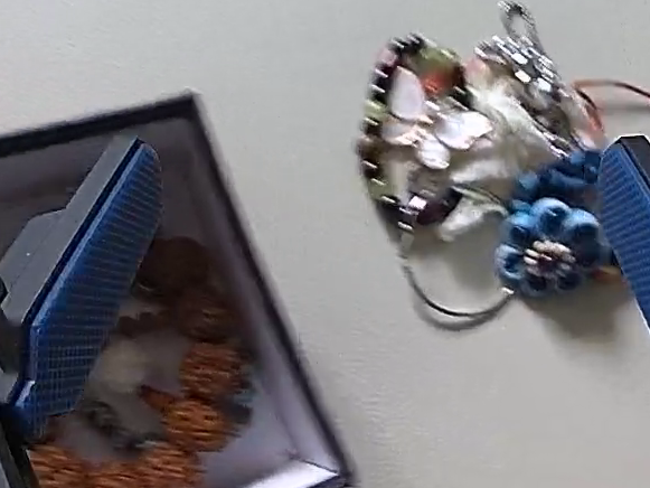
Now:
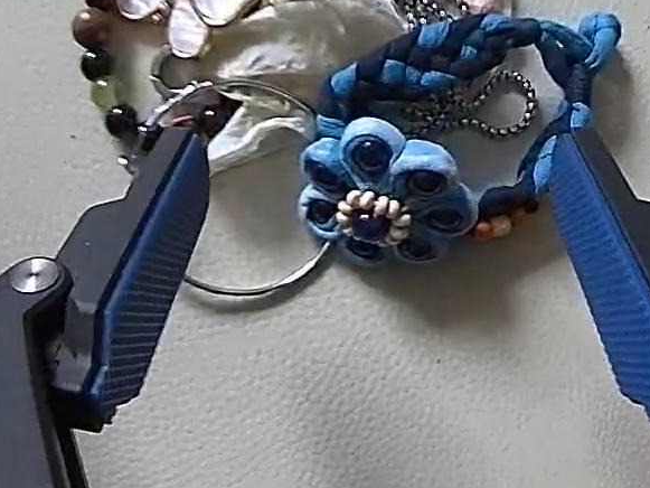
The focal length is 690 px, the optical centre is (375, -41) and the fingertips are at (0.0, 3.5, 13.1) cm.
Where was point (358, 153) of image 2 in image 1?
[545, 218]
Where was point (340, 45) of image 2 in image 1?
[523, 163]
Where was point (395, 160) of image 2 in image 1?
[568, 221]
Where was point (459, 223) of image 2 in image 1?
[596, 262]
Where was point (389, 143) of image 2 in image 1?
[565, 211]
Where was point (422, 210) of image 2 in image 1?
[580, 253]
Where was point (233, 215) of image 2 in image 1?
[452, 265]
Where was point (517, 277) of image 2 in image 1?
[617, 306]
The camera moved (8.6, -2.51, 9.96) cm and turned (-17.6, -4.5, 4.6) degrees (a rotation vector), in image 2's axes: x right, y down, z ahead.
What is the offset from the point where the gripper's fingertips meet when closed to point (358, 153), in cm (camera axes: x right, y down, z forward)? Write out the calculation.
Match in image 1: (545, 218)
Lens distortion: too large to triangulate
Depth ≈ 13.6 cm
Right of the camera = (x − centre x) × depth ÷ focal length = (358 − 375) × 13.6 ÷ 690 = -0.3 cm
Down from the camera = (y − centre y) × depth ÷ focal length = (153 − (-41)) × 13.6 ÷ 690 = 3.8 cm
From the fingertips = (right, down, depth) − fingertips = (-0.3, 3.8, 13.6) − (0.0, 3.5, 13.1) = (-0.3, 0.3, 0.5) cm
Between the fingers? yes
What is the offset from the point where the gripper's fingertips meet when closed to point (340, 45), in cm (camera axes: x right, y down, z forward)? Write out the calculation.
Match in image 1: (523, 163)
Lens distortion: small
With the camera's turn undone = (523, 163) rotated by (17.6, 4.5, -4.6) degrees = (581, -67)
Disparity in x = 581 − 340 = 241 px
Pixels from centre = 581 − 375 = 206 px
Depth = (focal length × move right − pixels from centre × move ahead) ÷ disparity = (690 × 8.6 − 206 × 9.96) ÷ 241 = (5934 − 2051.76) ÷ 241 = 3882.24 ÷ 241 = 16.1 cm
Right of the camera = (x − centre x) × depth ÷ focal length = (340 − 375) × 16.1 ÷ 690 = -0.8 cm
Down from the camera = (y − centre y) × depth ÷ focal length = (45 − (-41)) × 16.1 ÷ 690 = 2.0 cm
From the fingertips = (right, down, depth) − fingertips = (-0.8, 2.0, 16.1) − (0.0, 3.5, 13.1) = (-0.8, -1.5, 3.0) cm
Between the fingers? no
